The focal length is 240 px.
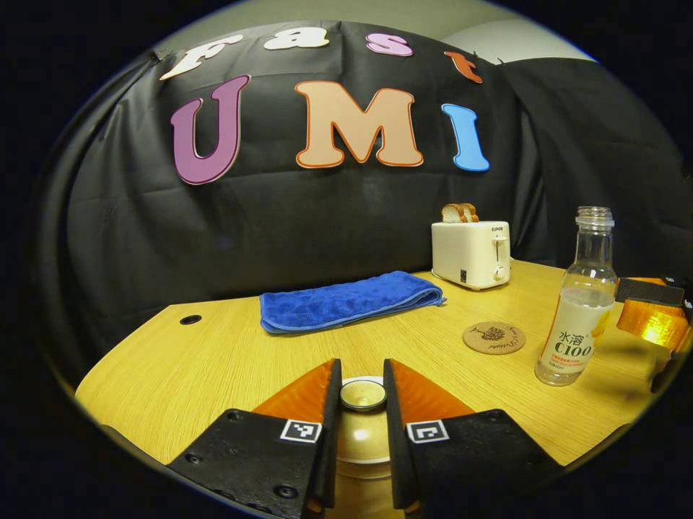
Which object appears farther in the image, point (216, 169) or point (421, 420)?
point (216, 169)

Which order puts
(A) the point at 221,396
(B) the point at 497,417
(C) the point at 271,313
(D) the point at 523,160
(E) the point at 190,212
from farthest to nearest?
(D) the point at 523,160, (E) the point at 190,212, (C) the point at 271,313, (A) the point at 221,396, (B) the point at 497,417

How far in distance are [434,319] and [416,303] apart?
6.8 cm

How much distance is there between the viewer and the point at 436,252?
572 mm

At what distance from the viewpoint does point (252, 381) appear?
217 millimetres

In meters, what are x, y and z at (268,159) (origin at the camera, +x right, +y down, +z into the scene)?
(-0.195, -0.276, 0.494)

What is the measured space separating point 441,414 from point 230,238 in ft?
1.88

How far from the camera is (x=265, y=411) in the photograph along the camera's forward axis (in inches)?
3.27

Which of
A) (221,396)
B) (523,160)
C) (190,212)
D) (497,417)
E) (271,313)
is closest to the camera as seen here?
(497,417)

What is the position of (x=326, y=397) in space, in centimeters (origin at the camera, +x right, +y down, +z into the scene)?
(-1.2, 8.3, 10.3)

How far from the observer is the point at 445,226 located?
20.13 inches

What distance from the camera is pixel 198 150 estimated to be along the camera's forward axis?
1.392ft

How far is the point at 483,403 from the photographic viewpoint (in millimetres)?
141

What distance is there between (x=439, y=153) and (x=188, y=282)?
31.53 inches

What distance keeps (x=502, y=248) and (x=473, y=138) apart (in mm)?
443

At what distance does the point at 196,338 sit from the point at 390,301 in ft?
1.17

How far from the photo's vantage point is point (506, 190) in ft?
1.97

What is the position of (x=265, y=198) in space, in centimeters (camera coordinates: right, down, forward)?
(-19.8, -16.7, 51.7)

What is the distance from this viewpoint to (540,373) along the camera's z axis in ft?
0.47

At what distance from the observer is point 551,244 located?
659 mm

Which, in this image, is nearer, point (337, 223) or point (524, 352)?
point (524, 352)

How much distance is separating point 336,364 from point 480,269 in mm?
393

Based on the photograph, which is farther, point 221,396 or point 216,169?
point 216,169
